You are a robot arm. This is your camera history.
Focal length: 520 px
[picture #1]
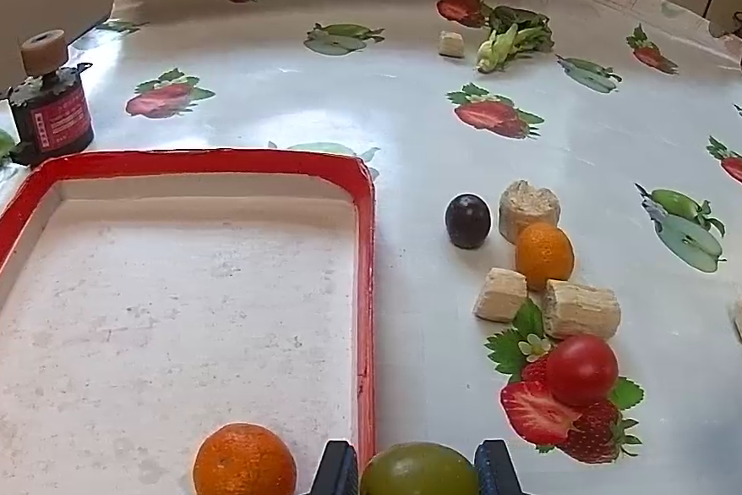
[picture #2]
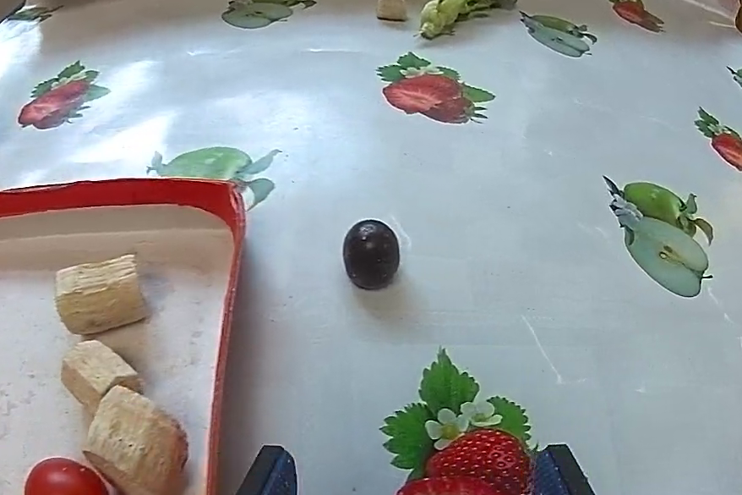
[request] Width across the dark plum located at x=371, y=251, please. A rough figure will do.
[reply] approx. 24 millimetres
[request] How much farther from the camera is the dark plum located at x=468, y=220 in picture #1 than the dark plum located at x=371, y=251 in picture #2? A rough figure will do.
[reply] 60 millimetres
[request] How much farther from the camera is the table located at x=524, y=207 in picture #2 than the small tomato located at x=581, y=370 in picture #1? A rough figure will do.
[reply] 57 millimetres
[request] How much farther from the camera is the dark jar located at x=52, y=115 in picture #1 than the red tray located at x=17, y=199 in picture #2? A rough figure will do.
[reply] 74 millimetres
